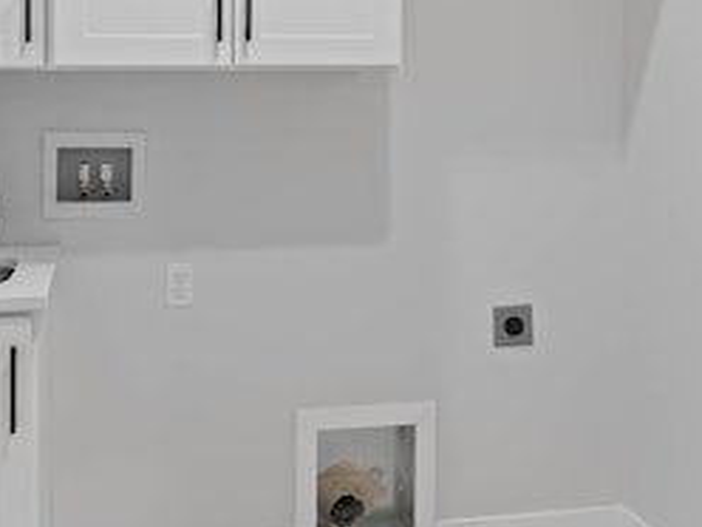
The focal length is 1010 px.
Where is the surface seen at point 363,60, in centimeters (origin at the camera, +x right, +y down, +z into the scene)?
(3, -48, 238)

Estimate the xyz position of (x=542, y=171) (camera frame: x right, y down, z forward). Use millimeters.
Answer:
(549, -271, 2944)

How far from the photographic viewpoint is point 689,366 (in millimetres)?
2742

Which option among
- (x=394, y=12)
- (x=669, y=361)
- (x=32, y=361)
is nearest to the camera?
(x=32, y=361)

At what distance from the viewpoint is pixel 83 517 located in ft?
9.00

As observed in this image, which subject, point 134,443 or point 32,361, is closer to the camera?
point 32,361

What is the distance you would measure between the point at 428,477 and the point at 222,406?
2.02 ft

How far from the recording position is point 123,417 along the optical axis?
2.74m

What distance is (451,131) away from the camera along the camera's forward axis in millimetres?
2868

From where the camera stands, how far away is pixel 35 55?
220 centimetres

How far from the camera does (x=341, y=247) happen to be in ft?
9.29

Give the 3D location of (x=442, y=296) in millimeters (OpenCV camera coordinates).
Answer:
(258, 85, 2921)

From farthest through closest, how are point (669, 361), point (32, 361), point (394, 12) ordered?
1. point (669, 361)
2. point (394, 12)
3. point (32, 361)

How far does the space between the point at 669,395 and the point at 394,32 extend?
1262mm

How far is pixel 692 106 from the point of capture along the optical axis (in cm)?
263

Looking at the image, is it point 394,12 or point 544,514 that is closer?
point 394,12

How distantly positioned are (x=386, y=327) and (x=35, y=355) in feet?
3.81

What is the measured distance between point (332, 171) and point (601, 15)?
3.01 feet

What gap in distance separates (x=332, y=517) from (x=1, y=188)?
1286mm

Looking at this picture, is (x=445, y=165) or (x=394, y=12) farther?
(x=445, y=165)

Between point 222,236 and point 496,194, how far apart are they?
797 mm

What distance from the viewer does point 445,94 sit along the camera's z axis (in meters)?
2.85

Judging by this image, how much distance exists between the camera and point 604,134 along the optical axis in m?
2.98
